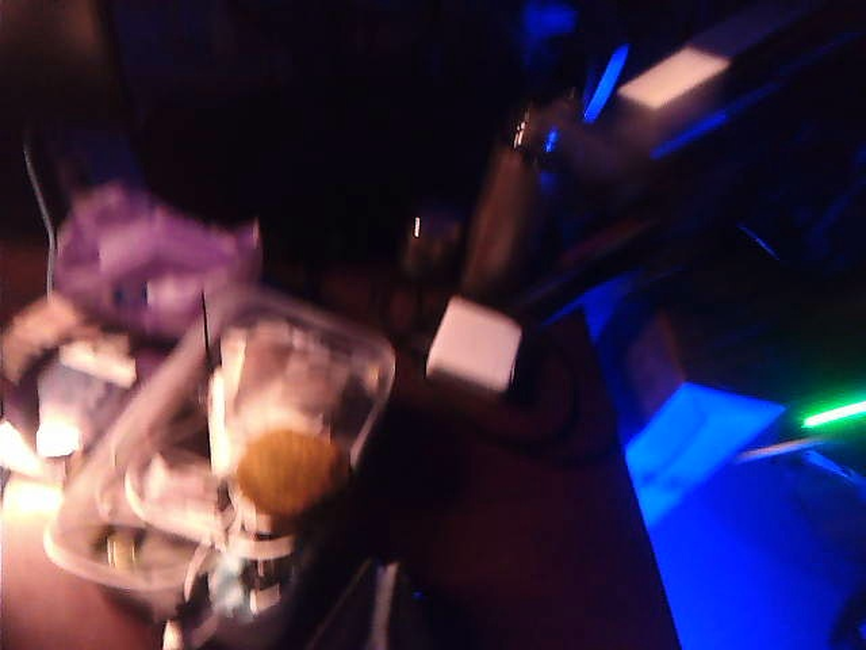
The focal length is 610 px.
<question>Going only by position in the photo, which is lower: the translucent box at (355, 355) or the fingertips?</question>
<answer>The fingertips</answer>
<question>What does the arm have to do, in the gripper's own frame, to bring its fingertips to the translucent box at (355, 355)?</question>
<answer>2.4 inches to the left, 6.2 inches down, 12.6 inches forward</answer>
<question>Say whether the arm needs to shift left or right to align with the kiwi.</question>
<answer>Left</answer>
